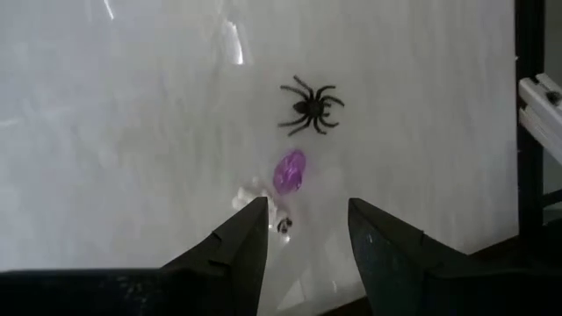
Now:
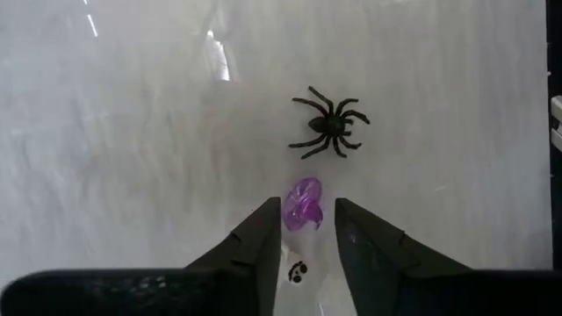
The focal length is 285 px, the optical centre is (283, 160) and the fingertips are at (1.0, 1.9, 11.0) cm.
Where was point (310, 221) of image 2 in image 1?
[295, 187]
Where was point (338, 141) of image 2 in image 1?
[318, 121]
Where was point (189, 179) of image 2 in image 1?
[198, 151]
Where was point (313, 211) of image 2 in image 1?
[298, 179]
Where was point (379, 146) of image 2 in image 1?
[355, 124]
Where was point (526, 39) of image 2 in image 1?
[494, 30]
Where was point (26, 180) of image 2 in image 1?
[77, 151]
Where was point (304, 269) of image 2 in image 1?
[289, 223]
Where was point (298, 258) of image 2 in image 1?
[285, 215]
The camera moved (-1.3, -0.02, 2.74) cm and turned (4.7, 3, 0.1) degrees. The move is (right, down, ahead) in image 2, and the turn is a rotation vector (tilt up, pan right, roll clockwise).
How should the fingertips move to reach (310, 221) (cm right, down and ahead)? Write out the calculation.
In image 1: (295, 187)
Lens distortion: small
Without the rotation = (295, 187) rotated by (-4.7, -3, -0.1) degrees = (280, 211)
Parallax in x = 280 - 310 = -30 px
Pixels from centre = 280 - 283 = -3 px
Depth = (focal length × move right - pixels from centre × move ahead) / parallax = (285 × (-1.3) - (-3) × 2.74) / (-30) = (-370.5 - (-8.22)) / (-30) = -362.28 / (-30) = 12.1 cm
Right of the camera = (x - centre x) × depth / focal length = (310 - 283) × 12.1 / 285 = 1.1 cm
Down from the camera = (y - centre y) × depth / focal length = (221 - 160) × 12.1 / 285 = 2.6 cm
Offset = (right, down, depth) - fingertips = (1.1, 2.6, 12.1) - (1.0, 1.9, 11.0) = (0.1, 0.7, 1.1) cm
Between the fingers? maybe
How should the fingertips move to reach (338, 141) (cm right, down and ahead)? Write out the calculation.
In image 1: (318, 121)
Lens distortion: small
Without the rotation = (318, 121) rotated by (-4.7, -3, -0.1) degrees = (303, 145)
Parallax in x = 303 - 338 = -35 px
Pixels from centre = 303 - 283 = 20 px
Depth = (focal length × move right - pixels from centre × move ahead) / parallax = (285 × (-1.3) - 20 × 2.74) / (-35) = (-370.5 - 54.8) / (-35) = -425.3 / (-35) = 12.2 cm
Right of the camera = (x - centre x) × depth / focal length = (338 - 283) × 12.2 / 285 = 2.4 cm
Down from the camera = (y - centre y) × depth / focal length = (141 - 160) × 12.2 / 285 = -0.8 cm
Offset = (right, down, depth) - fingertips = (2.4, -0.8, 12.2) - (1.0, 1.9, 11.0) = (1.4, -2.7, 1.2) cm
Between the fingers? no
